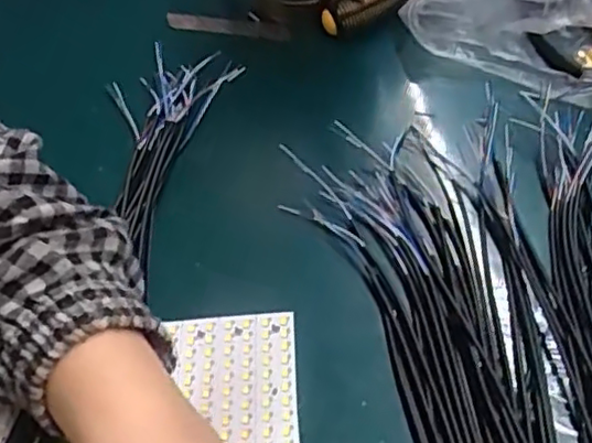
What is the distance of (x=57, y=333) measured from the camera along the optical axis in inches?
10.10

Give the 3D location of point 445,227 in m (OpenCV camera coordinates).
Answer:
(0.085, 0.003, 0.391)

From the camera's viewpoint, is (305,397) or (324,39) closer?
(305,397)

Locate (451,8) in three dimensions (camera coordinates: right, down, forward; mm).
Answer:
(111, -152, 483)

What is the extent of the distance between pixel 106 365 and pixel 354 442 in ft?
0.41

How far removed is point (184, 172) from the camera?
515 millimetres

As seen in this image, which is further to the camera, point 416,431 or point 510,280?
point 510,280

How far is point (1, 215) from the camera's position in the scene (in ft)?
0.94

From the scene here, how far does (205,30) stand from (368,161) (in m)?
0.19

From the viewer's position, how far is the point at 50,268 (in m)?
0.27

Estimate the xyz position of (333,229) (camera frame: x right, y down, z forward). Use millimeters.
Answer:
(21, 5, 395)

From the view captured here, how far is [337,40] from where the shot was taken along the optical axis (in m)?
0.49

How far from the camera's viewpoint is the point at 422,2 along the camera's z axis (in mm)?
474

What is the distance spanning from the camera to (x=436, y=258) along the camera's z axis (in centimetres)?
37.2

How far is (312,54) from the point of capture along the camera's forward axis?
50.9 cm

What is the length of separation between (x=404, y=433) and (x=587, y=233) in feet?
0.50

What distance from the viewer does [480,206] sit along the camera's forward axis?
0.39 metres

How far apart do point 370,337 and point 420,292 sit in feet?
0.12

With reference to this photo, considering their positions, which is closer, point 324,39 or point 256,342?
point 256,342

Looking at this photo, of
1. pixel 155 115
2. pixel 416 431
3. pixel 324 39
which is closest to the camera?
pixel 416 431

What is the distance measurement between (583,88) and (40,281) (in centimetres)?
33.2

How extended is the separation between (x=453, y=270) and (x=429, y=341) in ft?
0.16

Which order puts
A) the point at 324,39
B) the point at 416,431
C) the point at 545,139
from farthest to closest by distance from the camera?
the point at 324,39 > the point at 545,139 > the point at 416,431
